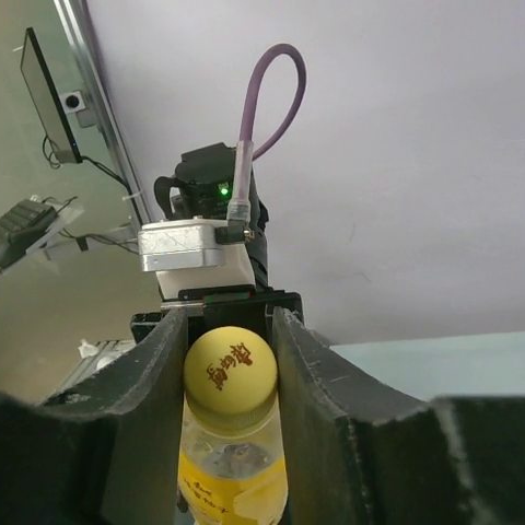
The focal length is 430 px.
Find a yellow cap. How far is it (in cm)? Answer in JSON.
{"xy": [229, 363], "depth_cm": 12.6}
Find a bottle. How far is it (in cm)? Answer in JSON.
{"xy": [232, 478], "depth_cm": 15.7}
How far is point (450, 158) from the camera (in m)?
0.72
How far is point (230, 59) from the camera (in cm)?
73.9
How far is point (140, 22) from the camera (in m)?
0.75
